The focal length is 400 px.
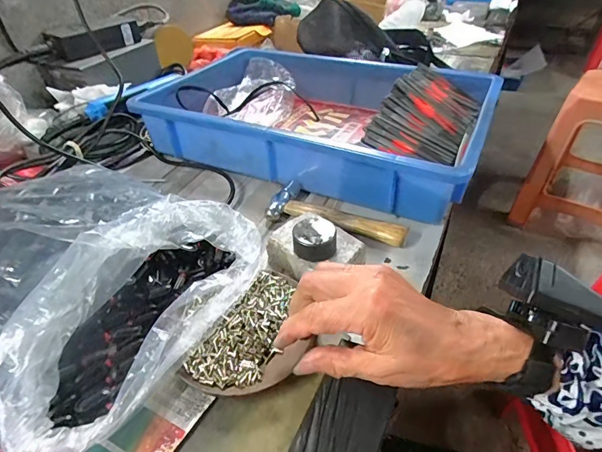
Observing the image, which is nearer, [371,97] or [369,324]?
[369,324]

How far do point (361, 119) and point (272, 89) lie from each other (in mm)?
161

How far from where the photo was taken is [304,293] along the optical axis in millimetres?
269

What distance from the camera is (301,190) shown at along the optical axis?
1.566ft

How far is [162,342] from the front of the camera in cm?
28.2

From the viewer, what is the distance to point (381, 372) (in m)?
0.24

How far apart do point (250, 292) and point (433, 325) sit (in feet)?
0.49

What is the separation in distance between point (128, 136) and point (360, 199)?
0.34 m

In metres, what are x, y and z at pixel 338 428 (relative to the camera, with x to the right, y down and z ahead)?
(0.024, 0.129, 0.253)

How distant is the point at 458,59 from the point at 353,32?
11.53 inches

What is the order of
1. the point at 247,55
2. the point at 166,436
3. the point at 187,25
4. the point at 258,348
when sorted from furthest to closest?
the point at 187,25 → the point at 247,55 → the point at 258,348 → the point at 166,436

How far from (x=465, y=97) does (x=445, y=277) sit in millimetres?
828

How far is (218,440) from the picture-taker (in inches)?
10.13

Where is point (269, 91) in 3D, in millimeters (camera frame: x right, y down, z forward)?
(-53, -229, 679)

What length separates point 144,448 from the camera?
253 mm

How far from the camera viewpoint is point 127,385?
260 mm

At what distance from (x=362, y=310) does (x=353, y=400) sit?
75 millimetres

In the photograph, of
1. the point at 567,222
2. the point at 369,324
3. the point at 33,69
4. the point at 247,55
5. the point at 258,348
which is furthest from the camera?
the point at 567,222

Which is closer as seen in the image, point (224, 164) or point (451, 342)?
point (451, 342)

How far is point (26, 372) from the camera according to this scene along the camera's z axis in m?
0.24

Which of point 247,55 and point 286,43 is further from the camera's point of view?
point 286,43

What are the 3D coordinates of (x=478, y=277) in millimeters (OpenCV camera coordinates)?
(565, 164, 1260)

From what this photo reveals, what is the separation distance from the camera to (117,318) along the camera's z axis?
32.6 centimetres
